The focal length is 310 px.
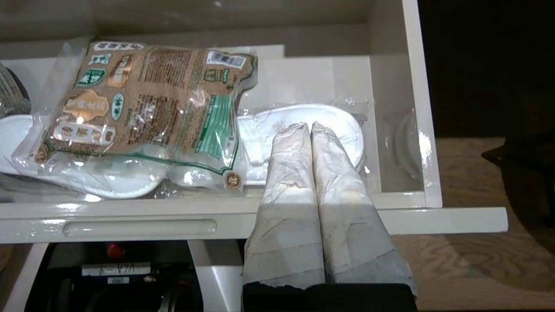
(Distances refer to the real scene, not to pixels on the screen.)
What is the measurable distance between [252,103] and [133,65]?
6.58 inches

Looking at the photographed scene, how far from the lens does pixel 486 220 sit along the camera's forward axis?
0.749 ft

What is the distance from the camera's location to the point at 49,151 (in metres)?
0.395

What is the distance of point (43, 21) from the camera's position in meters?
0.461

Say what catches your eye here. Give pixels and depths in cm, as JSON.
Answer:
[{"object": "packet", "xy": [149, 102], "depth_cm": 40.4}]

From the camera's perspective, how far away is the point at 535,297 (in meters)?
0.730

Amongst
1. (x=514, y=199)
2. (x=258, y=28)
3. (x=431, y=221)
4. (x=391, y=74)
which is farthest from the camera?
(x=514, y=199)

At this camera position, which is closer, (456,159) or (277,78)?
(277,78)

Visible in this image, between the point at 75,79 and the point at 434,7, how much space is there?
91.7 centimetres

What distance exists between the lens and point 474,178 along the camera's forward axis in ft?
2.583

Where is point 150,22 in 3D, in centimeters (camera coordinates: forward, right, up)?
(46.3, -18.8, 19.9)

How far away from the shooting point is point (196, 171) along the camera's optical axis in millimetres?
377

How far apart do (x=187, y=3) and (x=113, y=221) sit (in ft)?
1.009

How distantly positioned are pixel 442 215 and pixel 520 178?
73.1cm

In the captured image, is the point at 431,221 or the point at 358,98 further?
the point at 358,98

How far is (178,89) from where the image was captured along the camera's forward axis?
408 millimetres

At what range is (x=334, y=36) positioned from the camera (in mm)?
445

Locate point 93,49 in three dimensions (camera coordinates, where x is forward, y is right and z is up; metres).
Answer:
(0.452, -0.266, 0.154)
